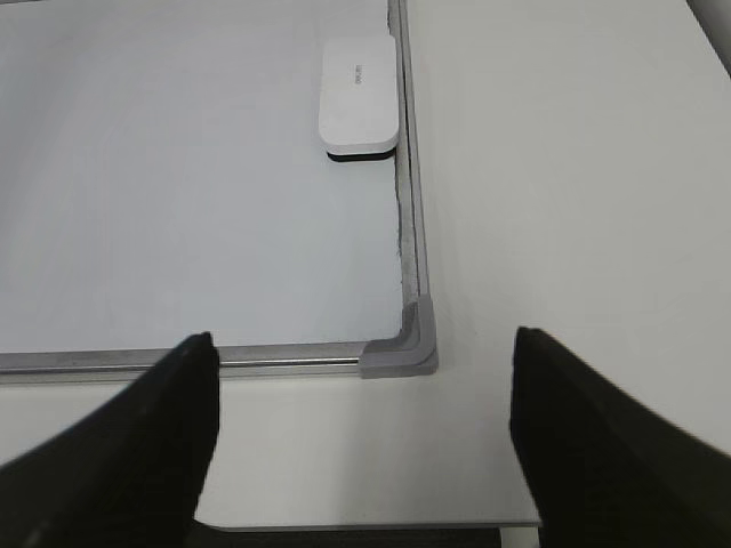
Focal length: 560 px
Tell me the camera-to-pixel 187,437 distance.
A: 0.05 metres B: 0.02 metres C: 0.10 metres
C
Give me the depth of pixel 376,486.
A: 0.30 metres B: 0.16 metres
A
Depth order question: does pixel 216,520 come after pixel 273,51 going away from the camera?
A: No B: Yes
A
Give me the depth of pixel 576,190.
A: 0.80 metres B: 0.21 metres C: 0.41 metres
C
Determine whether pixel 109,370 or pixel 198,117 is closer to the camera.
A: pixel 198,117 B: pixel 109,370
B
